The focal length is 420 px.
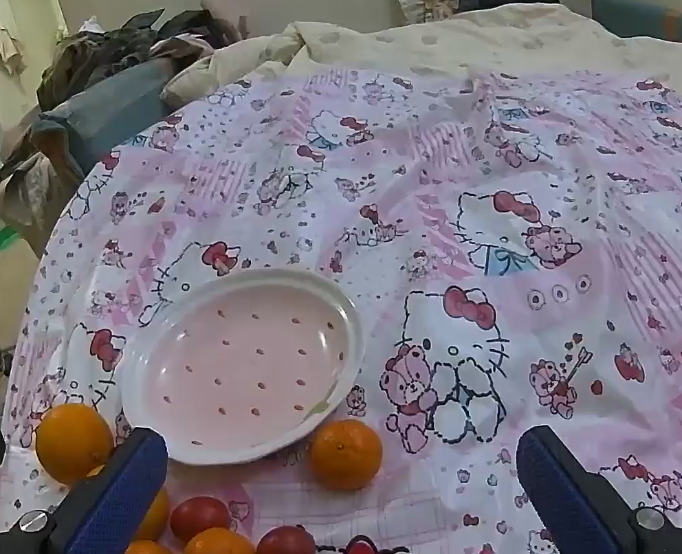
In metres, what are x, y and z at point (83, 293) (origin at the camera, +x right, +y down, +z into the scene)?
(-0.281, 0.013, 0.403)

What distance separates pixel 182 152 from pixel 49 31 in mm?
3367

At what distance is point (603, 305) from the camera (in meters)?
0.282

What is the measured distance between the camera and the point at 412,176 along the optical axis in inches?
19.17

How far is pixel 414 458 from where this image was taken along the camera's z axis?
23.6cm

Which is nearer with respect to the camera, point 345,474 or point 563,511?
point 563,511

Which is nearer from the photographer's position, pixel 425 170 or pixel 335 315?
pixel 335 315

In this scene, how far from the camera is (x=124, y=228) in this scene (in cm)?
49.3

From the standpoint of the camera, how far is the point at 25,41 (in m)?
2.140

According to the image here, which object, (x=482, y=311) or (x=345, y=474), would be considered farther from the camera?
(x=482, y=311)

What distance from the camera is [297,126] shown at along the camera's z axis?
0.609 m

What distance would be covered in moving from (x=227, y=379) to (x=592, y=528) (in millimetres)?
298

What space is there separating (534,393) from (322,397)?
14.9 cm

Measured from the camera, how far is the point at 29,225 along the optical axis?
0.728 meters

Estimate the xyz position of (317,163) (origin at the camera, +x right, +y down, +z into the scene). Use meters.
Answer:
(-0.030, -0.149, 0.543)

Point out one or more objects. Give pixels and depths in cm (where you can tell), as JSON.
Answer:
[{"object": "sheet", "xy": [601, 280], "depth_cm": 29.7}, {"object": "empty pink plate", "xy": [243, 366], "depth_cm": 33.1}, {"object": "cream duvet", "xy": [669, 51]}]

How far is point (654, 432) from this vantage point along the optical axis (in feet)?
0.683

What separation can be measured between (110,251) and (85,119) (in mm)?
236
